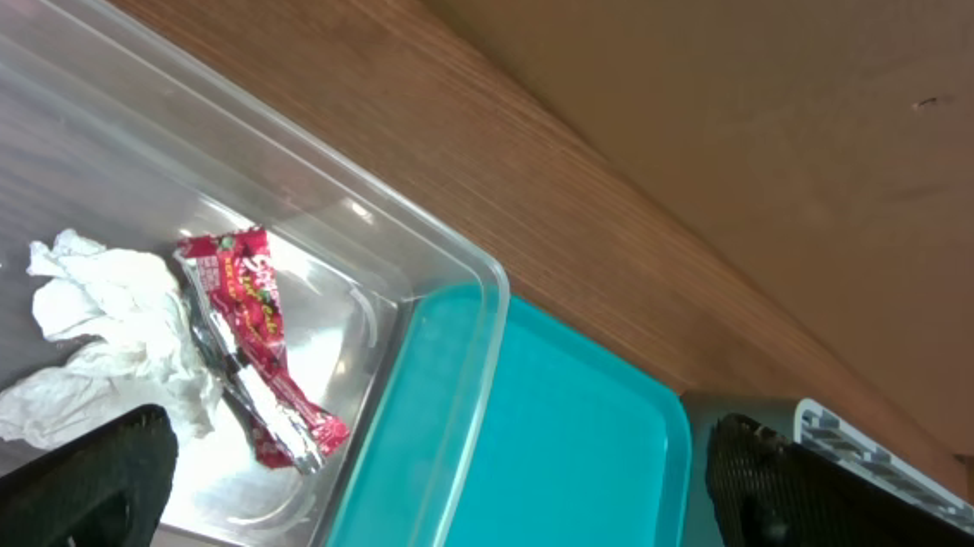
lateral correction for the napkin seen at 97,332 = left
axial distance tip to the napkin seen at 97,332 (mm) = 147
